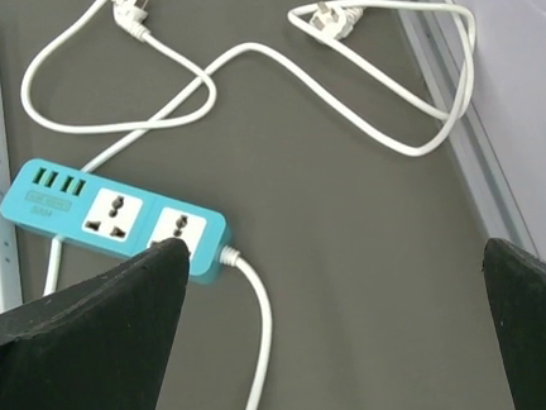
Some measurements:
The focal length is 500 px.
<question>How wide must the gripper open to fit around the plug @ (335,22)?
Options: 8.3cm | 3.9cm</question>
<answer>3.9cm</answer>
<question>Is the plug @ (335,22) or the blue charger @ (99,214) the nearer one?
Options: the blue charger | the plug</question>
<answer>the blue charger</answer>
